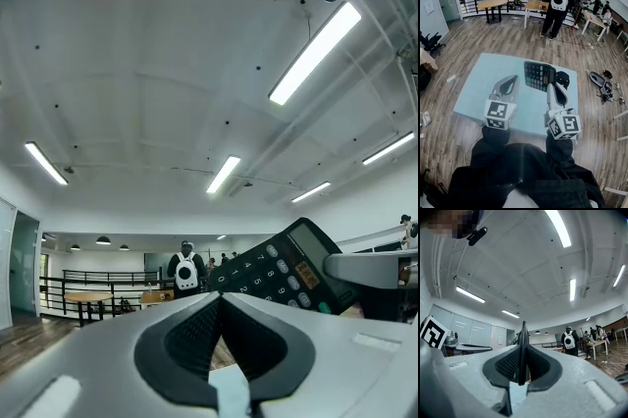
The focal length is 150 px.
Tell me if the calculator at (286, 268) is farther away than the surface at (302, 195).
no
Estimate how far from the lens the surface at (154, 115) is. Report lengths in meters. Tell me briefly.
2.30 meters.
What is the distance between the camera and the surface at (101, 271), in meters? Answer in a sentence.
The surface at (101, 271) sits about 5.53 meters away.
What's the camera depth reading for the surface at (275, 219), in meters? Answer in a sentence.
The camera is 5.21 meters from the surface at (275, 219).
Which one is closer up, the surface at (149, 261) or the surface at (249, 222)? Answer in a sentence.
It's the surface at (249, 222).
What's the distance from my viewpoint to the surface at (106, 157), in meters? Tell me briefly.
Maybe 2.95 meters.
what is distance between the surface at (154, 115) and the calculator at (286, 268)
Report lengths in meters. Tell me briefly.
Estimated: 2.91 meters.
